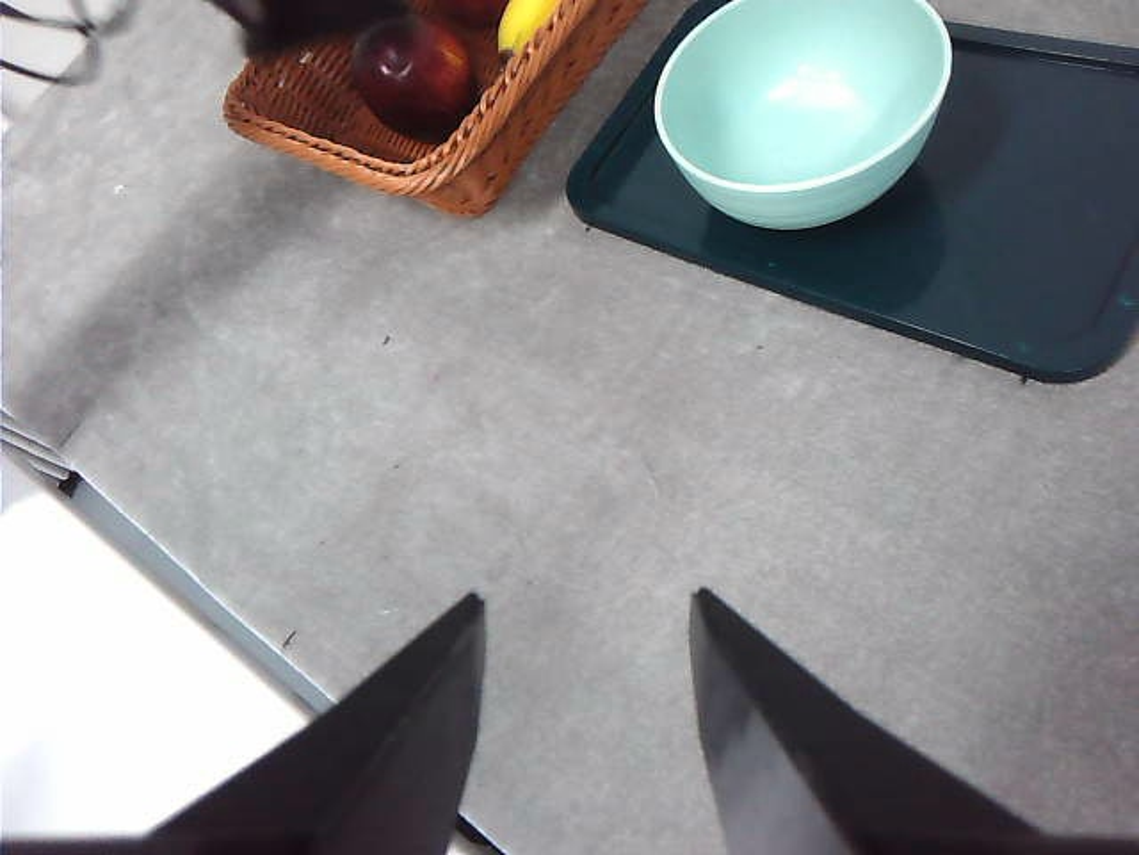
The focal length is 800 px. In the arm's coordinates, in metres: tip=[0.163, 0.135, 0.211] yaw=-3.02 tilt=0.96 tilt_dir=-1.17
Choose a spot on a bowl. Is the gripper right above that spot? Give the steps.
Bowl: pixel (796, 105)
Spot straight below the gripper: (783, 775)
Error right in the image ≈ 0.045 m
Error up in the image ≈ 0.294 m
Image right, in the arm's axes = (cos(yaw), sin(yaw)) = (cos(-3.02), sin(-3.02)) = (-0.993, -0.121)
Image up, in the arm's axes = (-sin(yaw), cos(yaw)) = (0.121, -0.993)
Move = error right * image right + error up * image up = 0.045 * (-0.993, -0.121) + 0.294 * (0.121, -0.993) = (-0.009, -0.297) m
New position = tip + move = (0.163, 0.135) + (-0.009, -0.297) = (0.154, -0.162) m
Length of the move = sqrt((-0.009)^2 + (-0.297)^2) = 0.297 m
Lined up (within 0.02 m)? 0.297 >= 0.02, so no
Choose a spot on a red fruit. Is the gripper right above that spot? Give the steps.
Red fruit: pixel (413, 75)
Spot straight below the gripper: (783, 775)
Error right in the image ≈ -0.140 m
Error up in the image ≈ 0.335 m
Image right, in the arm's axes = (cos(yaw), sin(yaw)) = (cos(-3.02), sin(-3.02)) = (-0.993, -0.121)
Image up, in the arm's axes = (-sin(yaw), cos(yaw)) = (0.121, -0.993)
Move = error right * image right + error up * image up = -0.140 * (-0.993, -0.121) + 0.335 * (0.121, -0.993) = (0.180, -0.316) m
New position = tip + move = (0.163, 0.135) + (0.180, -0.316) = (0.343, -0.181) m
Length of the move = sqrt(0.180^2 + (-0.316)^2) = 0.364 m
Lined up (within 0.02 m)? 0.364 >= 0.02, so no
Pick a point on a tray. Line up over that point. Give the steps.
Tray: pixel (999, 257)
Spot straight below the gripper: (783, 775)
Error right in the image ≈ 0.111 m
Error up in the image ≈ 0.191 m
Image right, in the arm's axes = (cos(yaw), sin(yaw)) = (cos(-3.02), sin(-3.02)) = (-0.993, -0.121)
Image up, in the arm's axes = (-sin(yaw), cos(yaw)) = (0.121, -0.993)
Move = error right * image right + error up * image up = 0.111 * (-0.993, -0.121) + 0.191 * (0.121, -0.993) = (-0.087, -0.203) m
New position = tip + move = (0.163, 0.135) + (-0.087, -0.203) = (0.076, -0.068) m
Length of the move = sqrt((-0.087)^2 + (-0.203)^2) = 0.221 m
Lined up to begin with (within 0.02 m)? 0.221 >= 0.02, so no
